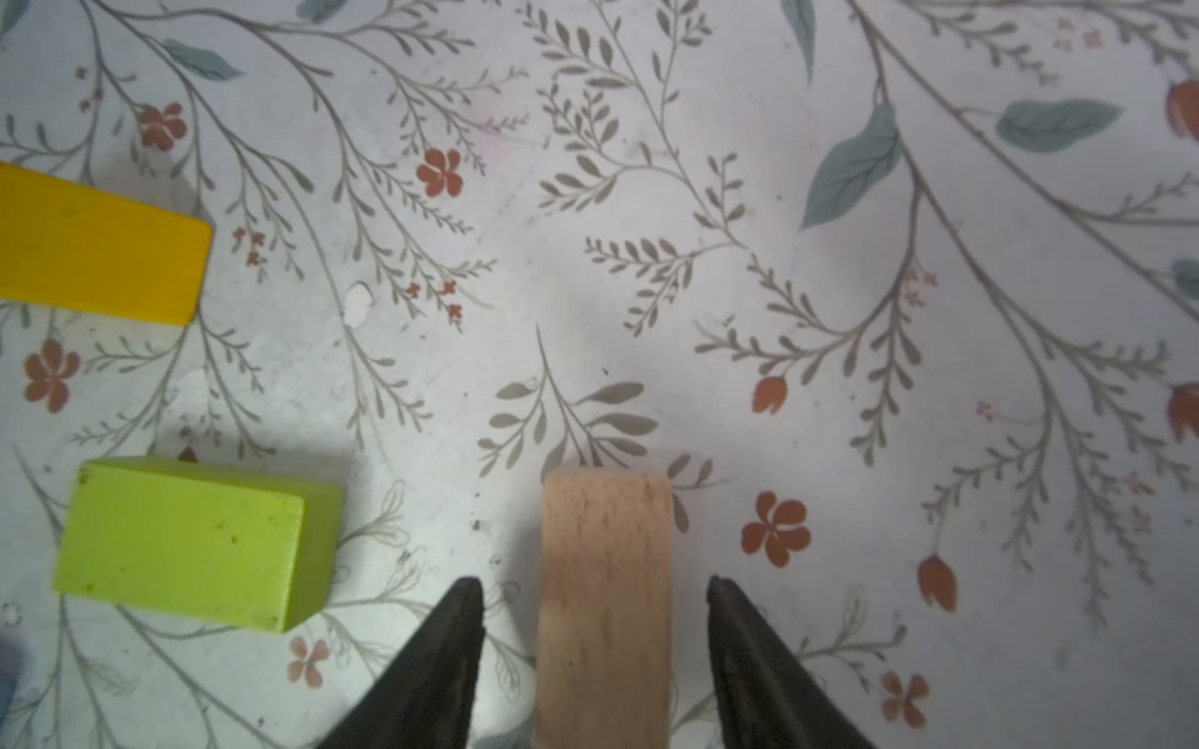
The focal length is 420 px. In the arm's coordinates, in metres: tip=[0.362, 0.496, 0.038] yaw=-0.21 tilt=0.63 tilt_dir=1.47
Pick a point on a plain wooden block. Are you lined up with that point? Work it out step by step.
Plain wooden block: pixel (606, 526)
Going straight down, the gripper lands at: (590, 604)
Error right in the picture ≈ 0.004 m
Error up in the picture ≈ 0.016 m
Picture right, in the arm's axes = (cos(yaw), sin(yaw)) = (cos(-0.21), sin(-0.21)) = (0.978, -0.208)
Picture up, in the arm's axes = (-sin(yaw), cos(yaw)) = (0.208, 0.978)
Move = error right × picture right + error up × picture up = 0.004 × (0.978, -0.208) + 0.016 × (0.208, 0.978) = (0.007, 0.015) m
New position = tip + move = (0.362, 0.496) + (0.007, 0.015) = (0.369, 0.511) m
Length of the move = √(0.007² + 0.015²) = 0.017 m
Lined up (within 0.02 m)? 0.017 < 0.02, so yes
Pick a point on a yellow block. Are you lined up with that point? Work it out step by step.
Yellow block: pixel (102, 253)
Going straight down, the gripper lands at: (590, 604)
Error right in the picture ≈ -0.125 m
Error up in the picture ≈ 0.080 m
Picture right, in the arm's axes = (cos(yaw), sin(yaw)) = (cos(-0.21), sin(-0.21)) = (0.978, -0.208)
Picture up, in the arm's axes = (-sin(yaw), cos(yaw)) = (0.208, 0.978)
Move = error right × picture right + error up × picture up = -0.125 × (0.978, -0.208) + 0.080 × (0.208, 0.978) = (-0.106, 0.104) m
New position = tip + move = (0.362, 0.496) + (-0.106, 0.104) = (0.256, 0.600) m
Length of the move = √((-0.106)² + 0.104²) = 0.148 m
Lined up (within 0.02 m)? 0.148 ≥ 0.02, so no
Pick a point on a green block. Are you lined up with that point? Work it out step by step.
Green block: pixel (189, 539)
Going straight down, the gripper lands at: (590, 604)
Error right in the picture ≈ -0.095 m
Error up in the picture ≈ 0.014 m
Picture right, in the arm's axes = (cos(yaw), sin(yaw)) = (cos(-0.21), sin(-0.21)) = (0.978, -0.208)
Picture up, in the arm's axes = (-sin(yaw), cos(yaw)) = (0.208, 0.978)
Move = error right × picture right + error up × picture up = -0.095 × (0.978, -0.208) + 0.014 × (0.208, 0.978) = (-0.090, 0.033) m
New position = tip + move = (0.362, 0.496) + (-0.090, 0.033) = (0.272, 0.529) m
Length of the move = √((-0.090)² + 0.033²) = 0.096 m
Lined up (within 0.02 m)? 0.096 ≥ 0.02, so no
